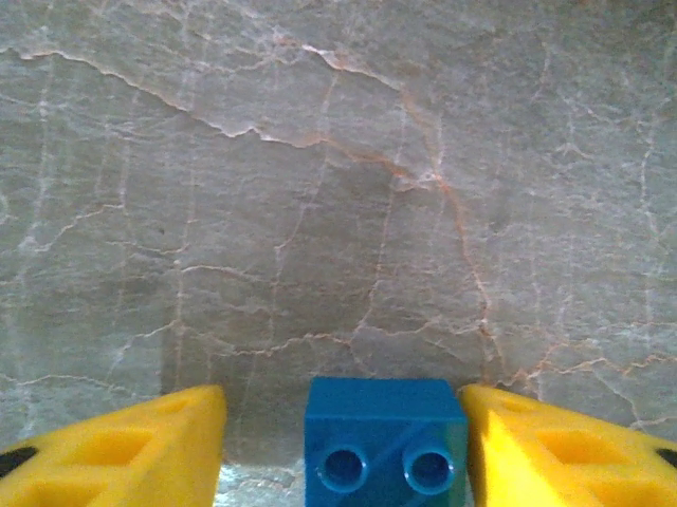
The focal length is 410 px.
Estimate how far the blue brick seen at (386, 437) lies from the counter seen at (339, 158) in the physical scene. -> It's about 5.9 cm.
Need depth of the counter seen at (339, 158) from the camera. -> I'd estimate 9.3 cm.
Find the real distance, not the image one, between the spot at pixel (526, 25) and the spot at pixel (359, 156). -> Around 4.7 cm, point to point.
